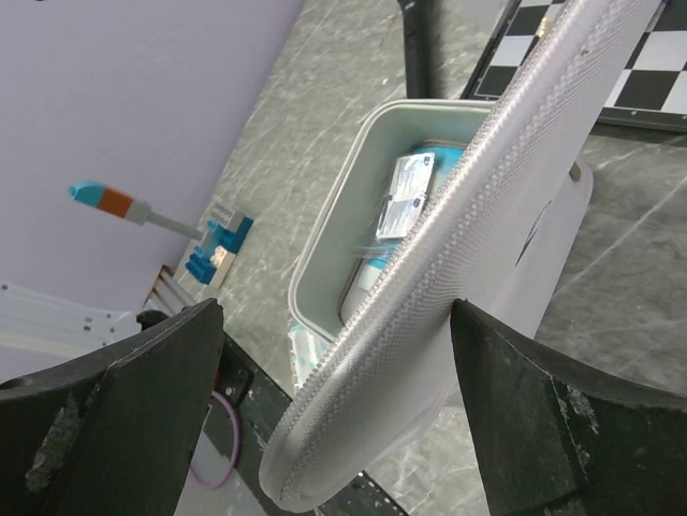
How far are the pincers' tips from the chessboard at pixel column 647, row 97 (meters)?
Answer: About 0.347 m
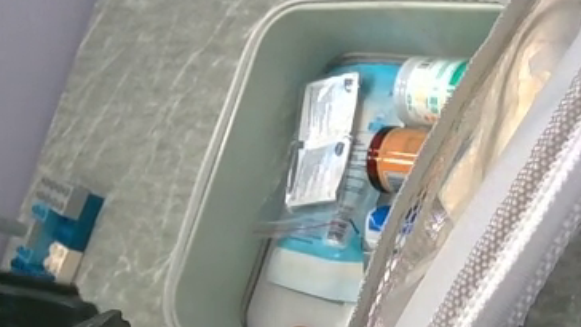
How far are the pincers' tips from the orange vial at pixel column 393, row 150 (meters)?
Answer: About 0.263 m
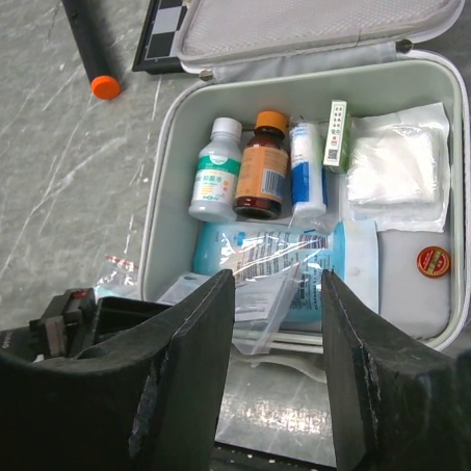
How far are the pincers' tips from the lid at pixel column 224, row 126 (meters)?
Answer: About 0.282 m
